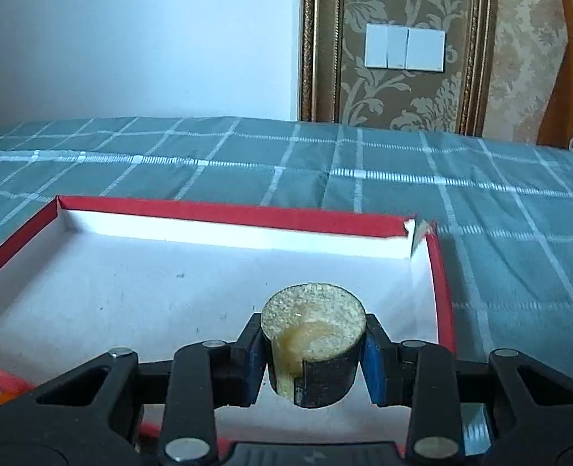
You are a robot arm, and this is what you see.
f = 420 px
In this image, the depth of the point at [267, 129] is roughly five hundred ninety-two millimetres.
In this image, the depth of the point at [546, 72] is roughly eight hundred eighty-three millimetres.
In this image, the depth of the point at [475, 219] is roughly three hundred eighty millimetres.
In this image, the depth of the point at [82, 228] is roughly three hundred fifty-six millimetres.
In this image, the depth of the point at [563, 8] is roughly seven hundred ninety-six millimetres.
